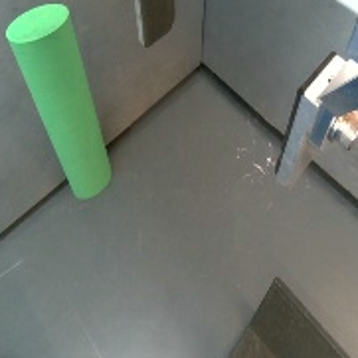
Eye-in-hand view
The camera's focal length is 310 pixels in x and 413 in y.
distance from camera to point (289, 109): 0.341 m
point (165, 179) distance from viewpoint: 0.338 m
3D distance between point (52, 180) and the bright green peg at (58, 105): 0.097 m
farther of the bright green peg at (58, 105) and point (194, 34): point (194, 34)
point (259, 190) depth: 0.328 m
d(point (259, 190), point (194, 34)): 0.176 m
range to point (52, 180): 0.328 m
